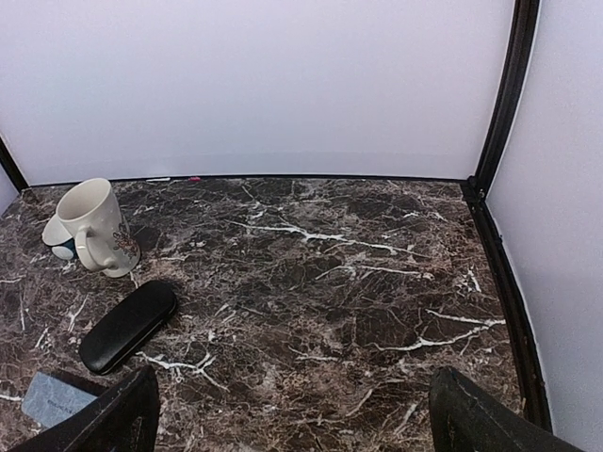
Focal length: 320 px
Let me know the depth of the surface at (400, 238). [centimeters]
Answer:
About 47.8cm.
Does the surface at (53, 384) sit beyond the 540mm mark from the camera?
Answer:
No.
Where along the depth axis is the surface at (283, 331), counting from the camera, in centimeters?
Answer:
About 38.6cm.
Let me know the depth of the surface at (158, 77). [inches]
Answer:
About 19.7in.
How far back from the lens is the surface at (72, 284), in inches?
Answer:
About 18.0in.
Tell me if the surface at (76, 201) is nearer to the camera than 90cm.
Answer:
Yes.
